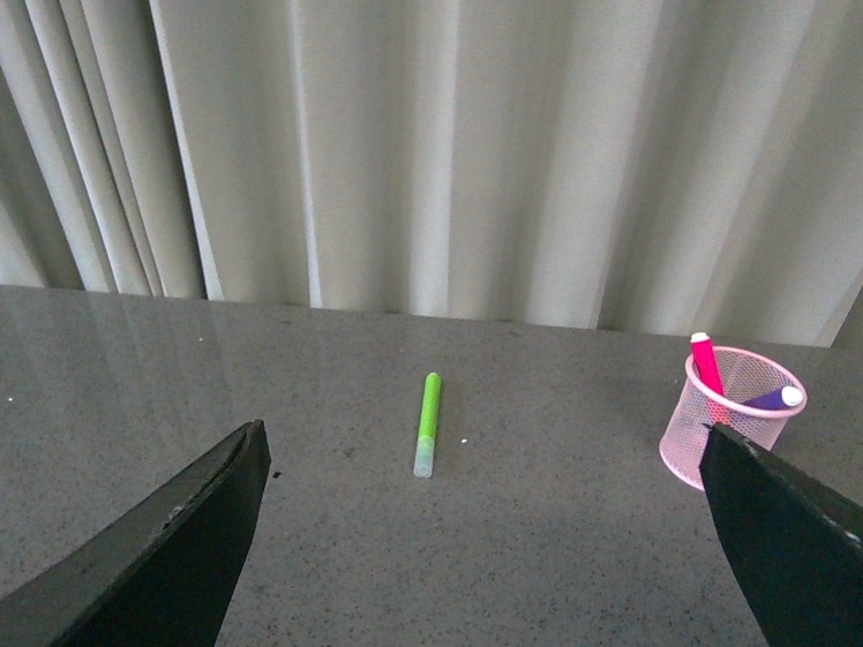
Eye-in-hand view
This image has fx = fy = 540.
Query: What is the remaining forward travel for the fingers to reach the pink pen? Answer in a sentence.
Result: Looking down the gripper's axis, the fingertips are behind the pink pen by 292 mm.
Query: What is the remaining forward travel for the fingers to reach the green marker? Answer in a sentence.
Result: Looking down the gripper's axis, the fingertips are behind the green marker by 267 mm.
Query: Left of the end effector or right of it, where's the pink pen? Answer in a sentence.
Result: For alignment with the pink pen, the direction of travel is right.
